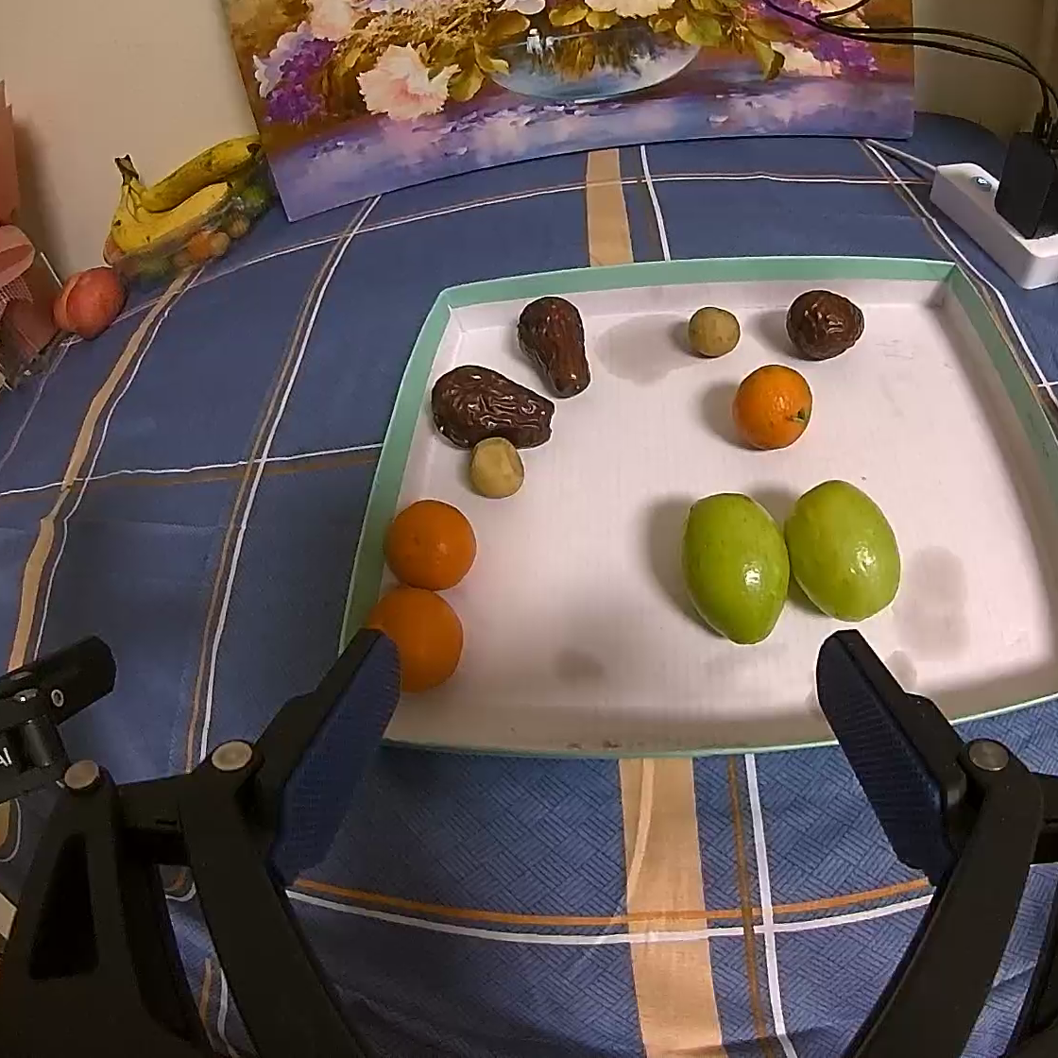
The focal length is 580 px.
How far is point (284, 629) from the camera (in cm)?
22.5
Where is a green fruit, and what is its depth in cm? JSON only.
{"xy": [736, 570], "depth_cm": 18.2}
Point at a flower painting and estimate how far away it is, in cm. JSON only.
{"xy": [442, 2], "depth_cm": 32.6}
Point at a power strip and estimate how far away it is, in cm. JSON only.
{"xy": [962, 194], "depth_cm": 31.1}
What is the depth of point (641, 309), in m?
0.298
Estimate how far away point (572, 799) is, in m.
0.176
